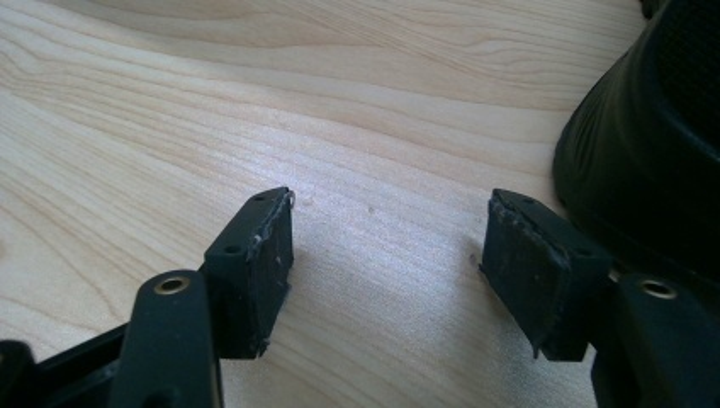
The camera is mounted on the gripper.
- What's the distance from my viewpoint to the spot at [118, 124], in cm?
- It's roughly 13.3 centimeters from the lens.
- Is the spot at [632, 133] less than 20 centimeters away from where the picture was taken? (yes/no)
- yes
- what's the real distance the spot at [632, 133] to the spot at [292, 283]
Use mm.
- About 95 millimeters.
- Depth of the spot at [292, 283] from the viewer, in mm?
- I'd estimate 104 millimeters.
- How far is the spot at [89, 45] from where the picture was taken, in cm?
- Somewhere near 15.4 centimeters.
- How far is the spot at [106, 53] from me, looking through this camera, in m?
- About 0.152 meters from the camera.
